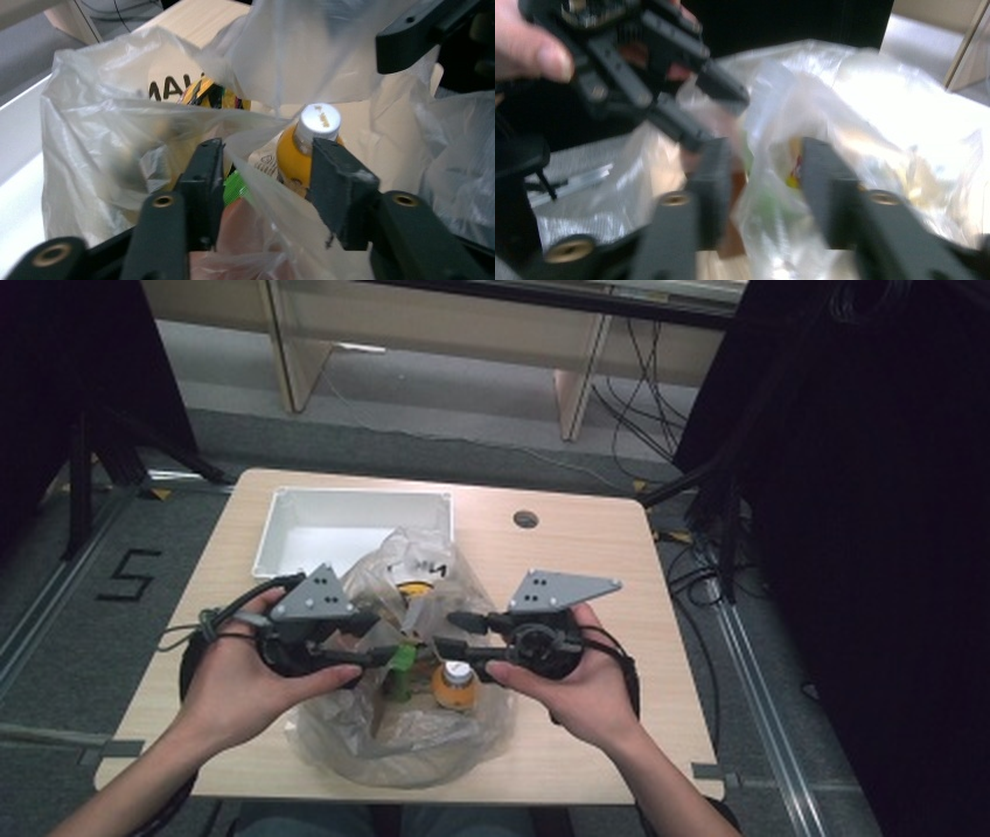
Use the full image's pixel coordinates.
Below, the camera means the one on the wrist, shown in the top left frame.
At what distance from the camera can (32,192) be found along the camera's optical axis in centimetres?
34.9

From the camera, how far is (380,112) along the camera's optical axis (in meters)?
0.358

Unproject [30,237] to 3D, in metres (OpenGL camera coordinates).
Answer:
(-0.269, -0.120, -0.313)

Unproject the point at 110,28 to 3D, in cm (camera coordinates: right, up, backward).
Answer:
(-93.8, 76.9, -172.2)

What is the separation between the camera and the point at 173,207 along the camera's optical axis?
66 mm

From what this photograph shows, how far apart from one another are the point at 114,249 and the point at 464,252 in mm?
78

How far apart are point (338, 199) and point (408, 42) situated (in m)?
0.055

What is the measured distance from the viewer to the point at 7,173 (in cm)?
35.8

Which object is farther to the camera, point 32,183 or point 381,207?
point 32,183

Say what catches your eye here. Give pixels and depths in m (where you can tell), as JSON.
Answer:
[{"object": "yellow packet", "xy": [216, 97]}, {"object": "white cap", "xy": [318, 117], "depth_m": 0.185}]

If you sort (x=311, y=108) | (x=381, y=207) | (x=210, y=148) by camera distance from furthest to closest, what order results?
(x=311, y=108) > (x=210, y=148) > (x=381, y=207)

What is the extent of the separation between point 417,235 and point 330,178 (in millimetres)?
30

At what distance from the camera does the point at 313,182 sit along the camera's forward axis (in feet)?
0.324

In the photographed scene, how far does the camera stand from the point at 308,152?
0.202 meters

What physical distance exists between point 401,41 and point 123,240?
0.329ft

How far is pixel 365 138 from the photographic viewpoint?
0.353m

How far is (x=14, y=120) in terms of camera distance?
344 millimetres

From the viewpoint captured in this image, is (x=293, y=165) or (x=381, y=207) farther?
(x=293, y=165)
